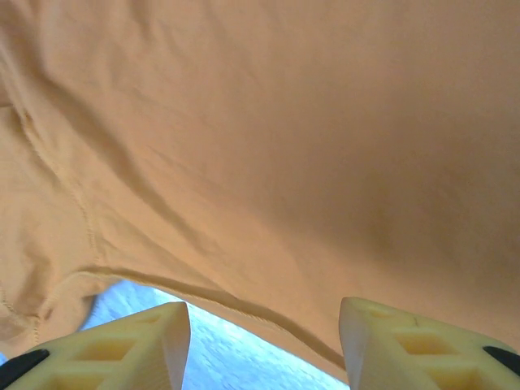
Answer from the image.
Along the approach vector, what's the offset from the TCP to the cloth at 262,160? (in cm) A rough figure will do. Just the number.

10

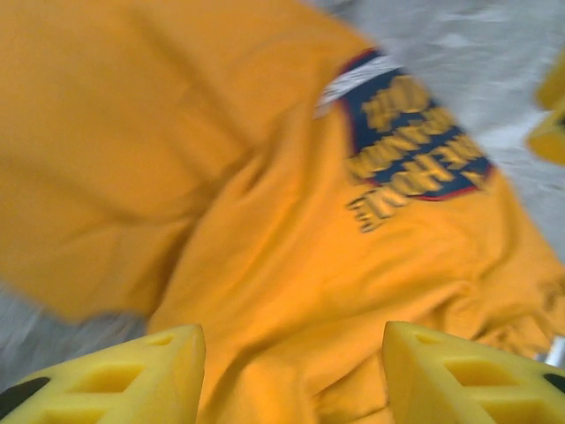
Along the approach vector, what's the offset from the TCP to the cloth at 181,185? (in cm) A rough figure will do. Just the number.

16

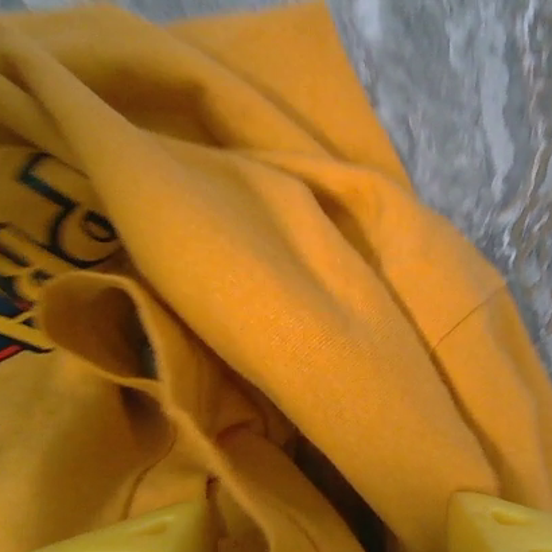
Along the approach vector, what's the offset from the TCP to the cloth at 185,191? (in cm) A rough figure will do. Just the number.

4

